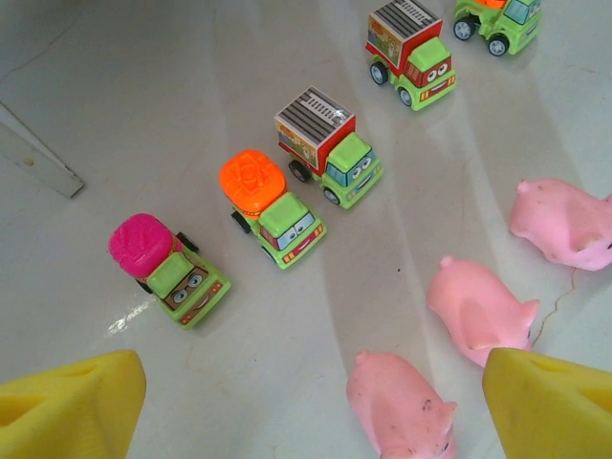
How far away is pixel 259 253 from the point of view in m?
0.189

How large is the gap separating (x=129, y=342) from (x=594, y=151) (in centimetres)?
25.1

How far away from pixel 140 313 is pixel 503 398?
0.160 metres

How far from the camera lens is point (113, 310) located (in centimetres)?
18.6

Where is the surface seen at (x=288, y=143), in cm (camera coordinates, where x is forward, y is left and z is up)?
(18.6, 0.9, 4.2)

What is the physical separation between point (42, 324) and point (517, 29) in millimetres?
295

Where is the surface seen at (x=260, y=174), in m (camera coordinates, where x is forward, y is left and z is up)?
(0.164, 0.020, 0.024)

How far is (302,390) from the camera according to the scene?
6.37 inches

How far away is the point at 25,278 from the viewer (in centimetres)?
19.8

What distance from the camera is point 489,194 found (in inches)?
7.40

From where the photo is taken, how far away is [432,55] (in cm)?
19.0

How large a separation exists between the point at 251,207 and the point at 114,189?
0.330 feet

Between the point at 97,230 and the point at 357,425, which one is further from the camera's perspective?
the point at 97,230

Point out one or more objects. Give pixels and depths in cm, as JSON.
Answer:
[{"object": "grey-roofed truck", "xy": [337, 155], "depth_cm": 17.1}]

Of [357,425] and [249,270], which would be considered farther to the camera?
[249,270]

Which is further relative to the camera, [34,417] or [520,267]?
[520,267]

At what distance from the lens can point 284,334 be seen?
17.2 centimetres

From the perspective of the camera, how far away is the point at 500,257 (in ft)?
0.574
